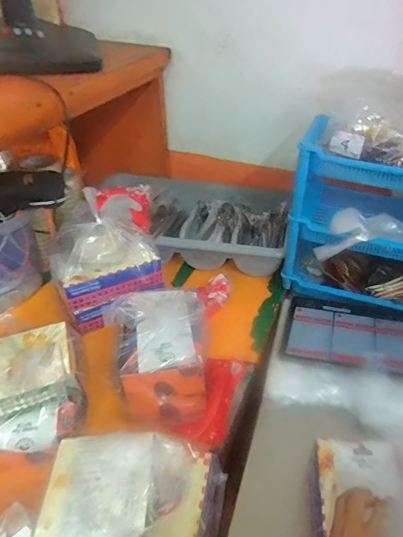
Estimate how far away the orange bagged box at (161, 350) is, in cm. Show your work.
Edges: (156, 290), (157, 427)
Actual size: about 21.6 cm
Size in pixels = sqrt((157 - 156)^2 + (427 - 290)^2) = 137 px
Focal length: about 410 px
Depth = focal length * actual size / size in pixels = 410 * 21.6 / 137 = 64.6 cm
